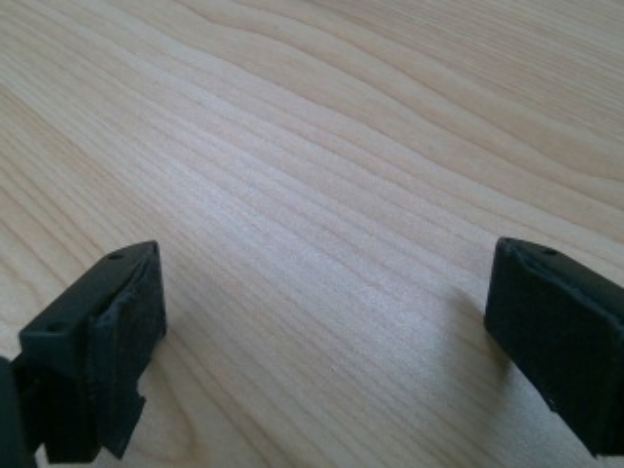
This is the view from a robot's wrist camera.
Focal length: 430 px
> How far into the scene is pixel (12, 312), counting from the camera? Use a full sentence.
Looking through the camera, pixel (12, 312) is about 11.0cm away.
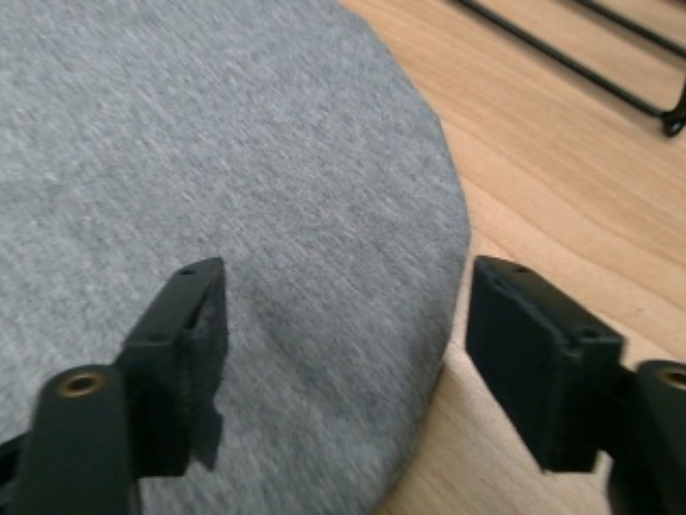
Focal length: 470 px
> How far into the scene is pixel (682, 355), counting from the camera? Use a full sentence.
Looking through the camera, pixel (682, 355) is about 12.4cm away.
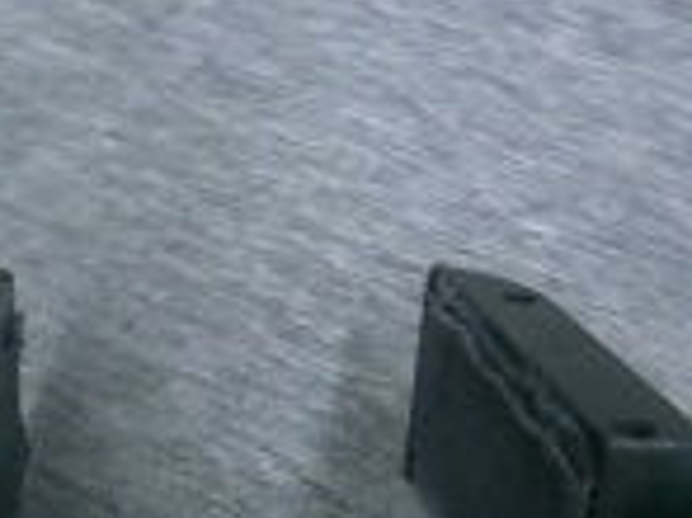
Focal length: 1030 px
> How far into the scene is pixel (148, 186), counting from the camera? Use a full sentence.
Looking through the camera, pixel (148, 186) is about 11.7cm away.
